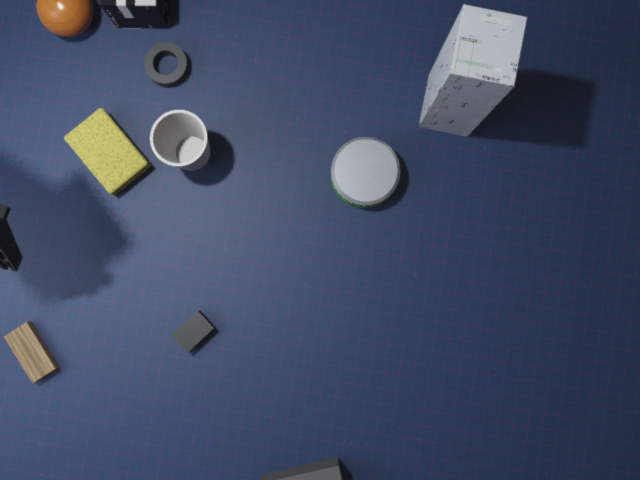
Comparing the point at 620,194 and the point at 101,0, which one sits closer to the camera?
the point at 101,0

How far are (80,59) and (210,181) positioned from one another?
0.233 m

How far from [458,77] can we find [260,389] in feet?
1.453

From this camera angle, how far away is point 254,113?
878mm

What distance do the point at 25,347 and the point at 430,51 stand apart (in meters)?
0.630

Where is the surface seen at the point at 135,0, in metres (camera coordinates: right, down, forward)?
(-0.220, -0.285, 0.814)

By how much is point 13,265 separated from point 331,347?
379 millimetres

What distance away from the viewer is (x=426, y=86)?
880 millimetres

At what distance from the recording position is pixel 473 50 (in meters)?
0.663

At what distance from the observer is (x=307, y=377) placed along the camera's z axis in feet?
2.794

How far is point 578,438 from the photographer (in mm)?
845

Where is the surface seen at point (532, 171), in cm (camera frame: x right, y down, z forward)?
(27.1, -8.7, 87.1)

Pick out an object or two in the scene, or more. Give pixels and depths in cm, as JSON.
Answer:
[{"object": "block", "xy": [31, 352], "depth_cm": 83.8}, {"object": "can", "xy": [365, 172], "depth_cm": 83.6}]

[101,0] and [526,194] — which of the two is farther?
[526,194]

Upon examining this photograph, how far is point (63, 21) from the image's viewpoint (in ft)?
2.736

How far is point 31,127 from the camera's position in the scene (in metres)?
0.876

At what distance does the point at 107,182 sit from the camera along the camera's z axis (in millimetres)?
843
